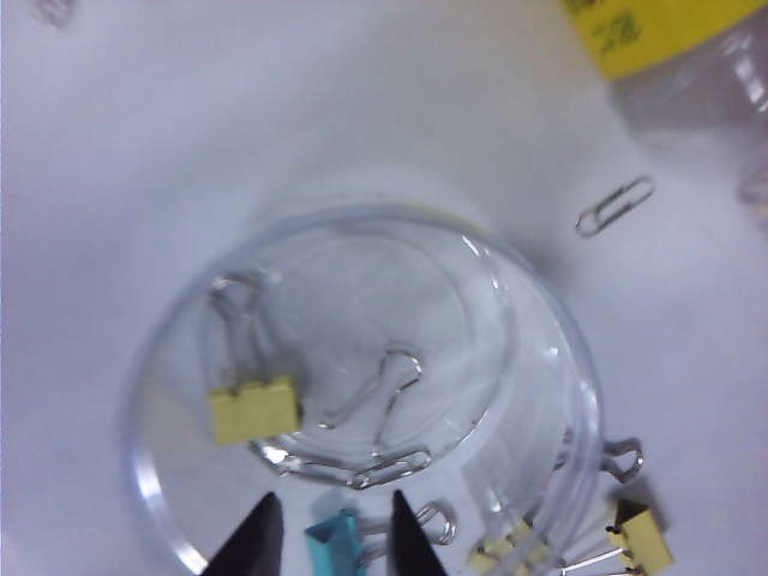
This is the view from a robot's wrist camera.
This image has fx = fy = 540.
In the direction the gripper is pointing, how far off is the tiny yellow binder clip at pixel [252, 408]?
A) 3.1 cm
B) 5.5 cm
B
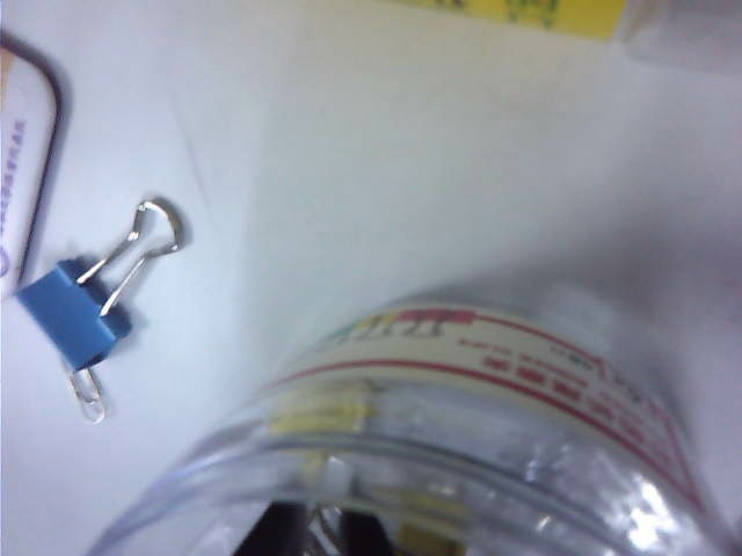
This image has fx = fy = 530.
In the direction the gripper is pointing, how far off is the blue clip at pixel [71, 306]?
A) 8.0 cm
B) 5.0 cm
B
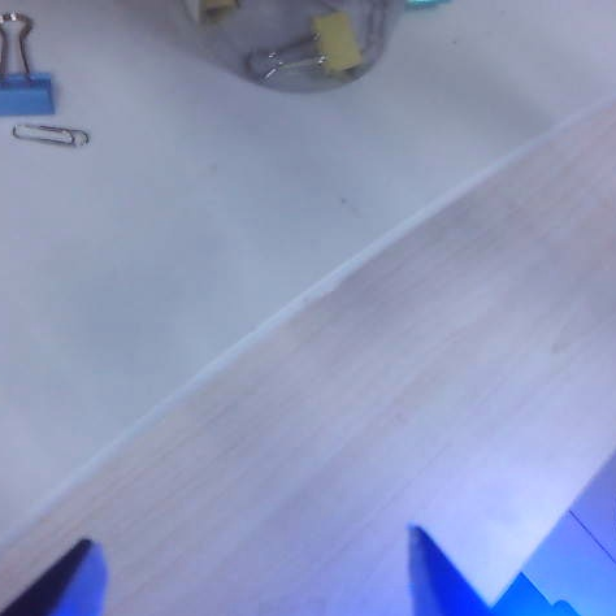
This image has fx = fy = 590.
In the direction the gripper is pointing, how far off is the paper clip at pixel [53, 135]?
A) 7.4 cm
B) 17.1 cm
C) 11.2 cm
B
